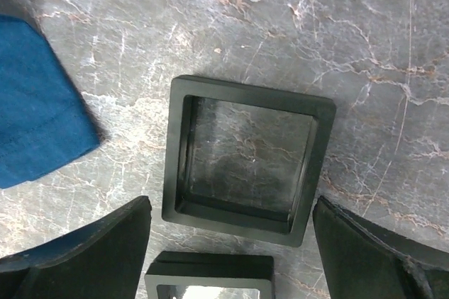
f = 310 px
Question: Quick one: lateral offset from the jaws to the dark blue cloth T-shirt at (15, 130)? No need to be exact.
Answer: 123 mm left, more or less.

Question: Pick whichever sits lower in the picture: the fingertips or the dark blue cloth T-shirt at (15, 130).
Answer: In the picture, the fingertips appear lower than the dark blue cloth T-shirt at (15, 130).

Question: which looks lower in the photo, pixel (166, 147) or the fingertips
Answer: The fingertips are lower in the photo.

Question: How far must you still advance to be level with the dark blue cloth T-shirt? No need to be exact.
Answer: The dark blue cloth T-shirt: 44 mm.

